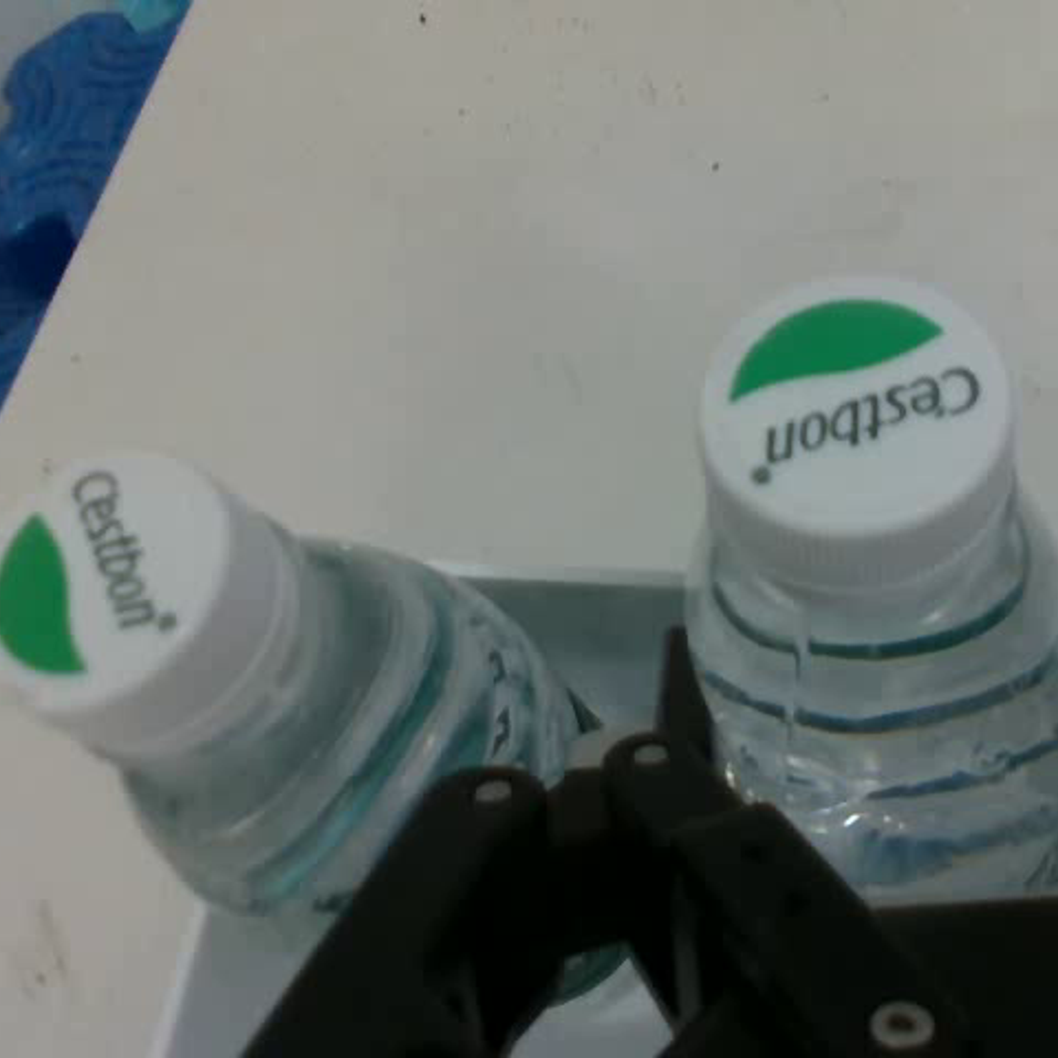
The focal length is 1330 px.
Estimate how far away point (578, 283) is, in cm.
40.5
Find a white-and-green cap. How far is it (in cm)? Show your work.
Position in the image: (133, 600)
Edge pixels: (19, 512), (250, 693)
Span in the image = √((250 - 19)² + (693 - 512)²) = 293 px
True span ≈ 3.4 cm
Distance = focal length · true span / span in the image = 1330 · 3.4 / 293 = 15.4 cm
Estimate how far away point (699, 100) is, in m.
0.43
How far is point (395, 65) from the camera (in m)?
0.47
